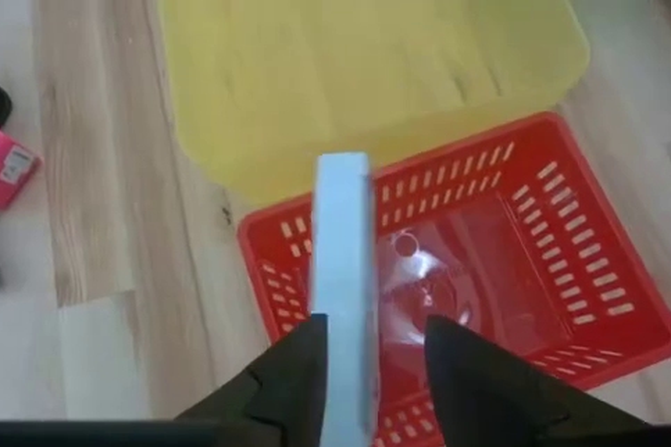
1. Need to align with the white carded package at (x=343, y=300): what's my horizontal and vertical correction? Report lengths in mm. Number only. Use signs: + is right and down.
(-9, -6)
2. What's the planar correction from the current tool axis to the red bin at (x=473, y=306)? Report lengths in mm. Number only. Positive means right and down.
(+60, +51)
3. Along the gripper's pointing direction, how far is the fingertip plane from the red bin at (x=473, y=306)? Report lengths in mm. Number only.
112
